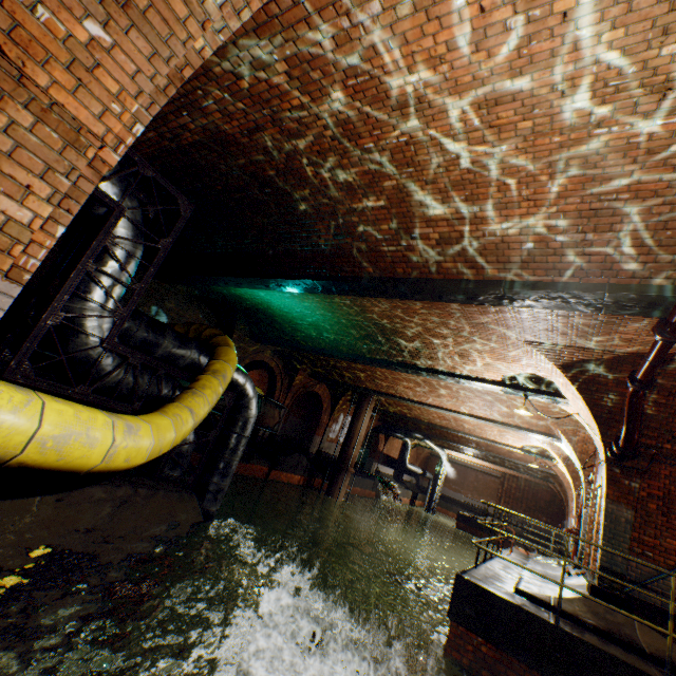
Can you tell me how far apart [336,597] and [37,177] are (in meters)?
19.9

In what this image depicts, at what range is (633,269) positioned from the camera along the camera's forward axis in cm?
419

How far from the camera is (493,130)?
3.53 meters

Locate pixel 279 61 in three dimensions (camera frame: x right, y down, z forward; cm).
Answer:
(-61, -286, 351)

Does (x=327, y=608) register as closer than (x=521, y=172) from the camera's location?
No

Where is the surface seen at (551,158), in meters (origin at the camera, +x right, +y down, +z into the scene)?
(2.26, -1.89, 3.58)

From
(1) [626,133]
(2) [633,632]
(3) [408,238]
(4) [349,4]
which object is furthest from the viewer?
(2) [633,632]

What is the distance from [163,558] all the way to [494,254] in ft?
17.1

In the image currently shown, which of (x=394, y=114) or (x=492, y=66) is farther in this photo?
(x=394, y=114)

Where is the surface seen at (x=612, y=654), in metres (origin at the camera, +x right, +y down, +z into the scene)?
(3.86, 4.46, 4.76)

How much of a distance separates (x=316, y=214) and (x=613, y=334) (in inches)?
222

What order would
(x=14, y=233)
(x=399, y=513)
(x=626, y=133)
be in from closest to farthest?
(x=14, y=233) < (x=626, y=133) < (x=399, y=513)

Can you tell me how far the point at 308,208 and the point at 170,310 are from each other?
9.79m

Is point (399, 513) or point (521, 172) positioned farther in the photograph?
point (399, 513)

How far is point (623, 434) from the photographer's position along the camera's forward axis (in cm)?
629

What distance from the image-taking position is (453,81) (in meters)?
3.22

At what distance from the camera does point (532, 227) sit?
434 cm

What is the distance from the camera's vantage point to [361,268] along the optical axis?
6492 mm

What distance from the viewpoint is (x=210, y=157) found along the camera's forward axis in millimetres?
5508

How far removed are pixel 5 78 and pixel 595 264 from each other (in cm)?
570

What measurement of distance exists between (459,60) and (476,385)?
838 centimetres

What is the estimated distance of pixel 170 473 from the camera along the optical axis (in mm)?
4789

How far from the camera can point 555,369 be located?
762 cm
